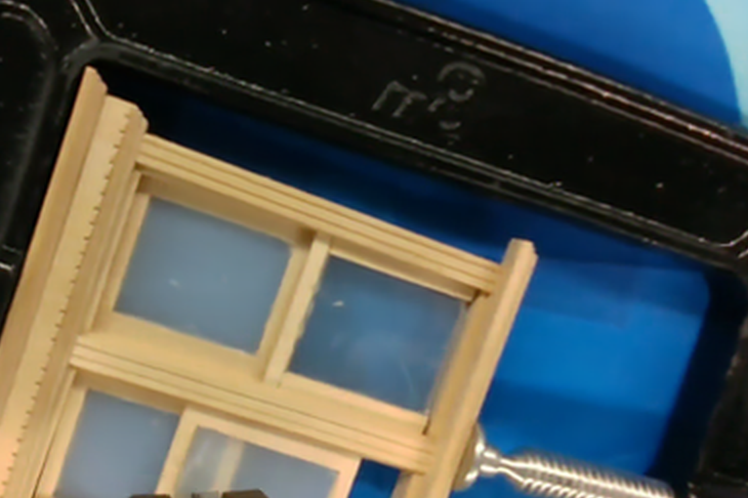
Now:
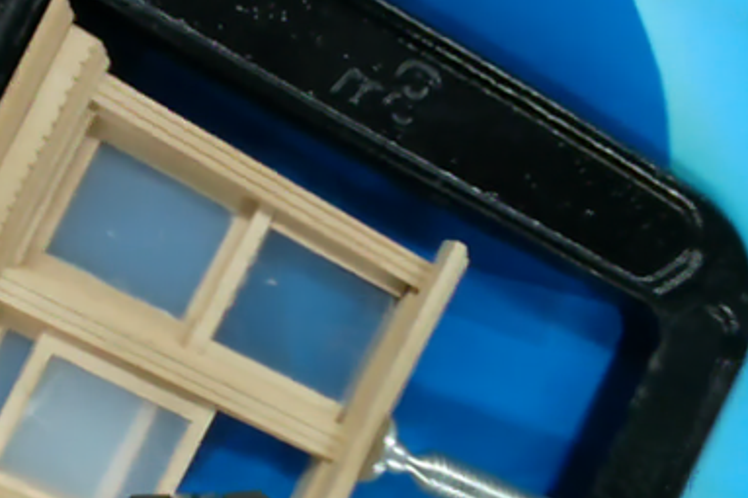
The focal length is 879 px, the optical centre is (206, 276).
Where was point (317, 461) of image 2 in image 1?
[408, 476]
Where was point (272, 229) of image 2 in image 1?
[331, 255]
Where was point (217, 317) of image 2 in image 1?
[289, 348]
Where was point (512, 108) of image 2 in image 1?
[564, 92]
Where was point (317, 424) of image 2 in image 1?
[403, 439]
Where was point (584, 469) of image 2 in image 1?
[685, 445]
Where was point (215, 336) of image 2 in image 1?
[290, 368]
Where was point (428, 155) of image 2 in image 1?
[481, 157]
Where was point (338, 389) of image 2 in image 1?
[421, 401]
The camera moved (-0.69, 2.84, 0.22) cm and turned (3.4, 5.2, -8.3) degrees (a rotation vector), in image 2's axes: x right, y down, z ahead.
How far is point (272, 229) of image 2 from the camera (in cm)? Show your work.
In image 1: (331, 255)
Lens distortion: small
Corrected for the turn = (331, 255) rotated by (-3.4, -5.2, 8.3) degrees = (249, 319)
Shift in y = 319 - 229 = 90 px
Pixels from centre = 319 - 276 = 43 px
Depth = (focal length * move down - pixels from centre * move ahead) / shift = (879 * 2.84 - 43 * 0.22) / 90 = (2496.36 - 9.46) / 90 = 2486.9 / 90 = 27.6 cm
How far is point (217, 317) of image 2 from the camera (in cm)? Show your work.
In image 1: (289, 348)
Lens distortion: small
Corrected for the turn = (289, 348) rotated by (-3.4, -5.2, 8.3) degrees = (194, 406)
Shift in y = 406 - 317 = 89 px
Pixels from centre = 406 - 276 = 130 px
Depth = (focal length * move down - pixels from centre * move ahead) / shift = (879 * 2.84 - 130 * 0.22) / 89 = (2496.36 - 28.6) / 89 = 2467.76 / 89 = 27.7 cm
